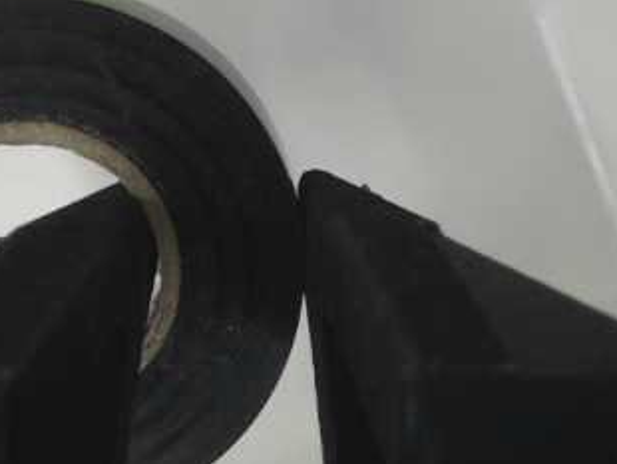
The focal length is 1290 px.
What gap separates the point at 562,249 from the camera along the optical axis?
23.5 centimetres

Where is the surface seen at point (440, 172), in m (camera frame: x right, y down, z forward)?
(0.023, -0.010, 0.228)

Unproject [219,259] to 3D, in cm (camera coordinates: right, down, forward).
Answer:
(-1.1, 0.3, 15.8)

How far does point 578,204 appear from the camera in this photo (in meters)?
0.234

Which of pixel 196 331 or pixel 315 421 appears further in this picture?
pixel 315 421

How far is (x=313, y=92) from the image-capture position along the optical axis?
0.723 ft

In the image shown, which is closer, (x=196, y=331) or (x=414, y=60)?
(x=196, y=331)

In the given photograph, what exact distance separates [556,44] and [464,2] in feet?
0.057

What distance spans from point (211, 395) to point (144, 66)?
4.2 cm

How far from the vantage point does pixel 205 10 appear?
0.702ft

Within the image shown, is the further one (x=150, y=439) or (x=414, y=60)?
(x=414, y=60)

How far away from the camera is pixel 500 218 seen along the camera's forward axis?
9.13 inches

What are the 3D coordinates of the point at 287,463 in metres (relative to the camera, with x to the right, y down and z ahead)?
(-0.004, 0.041, 0.234)

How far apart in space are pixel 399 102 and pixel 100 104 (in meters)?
0.081

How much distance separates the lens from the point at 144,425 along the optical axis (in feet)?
0.529

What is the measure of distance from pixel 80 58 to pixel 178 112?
1.3 centimetres

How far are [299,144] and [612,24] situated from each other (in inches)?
2.16

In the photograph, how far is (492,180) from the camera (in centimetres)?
23.0

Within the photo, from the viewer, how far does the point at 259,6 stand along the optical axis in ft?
0.707

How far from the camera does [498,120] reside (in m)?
0.228
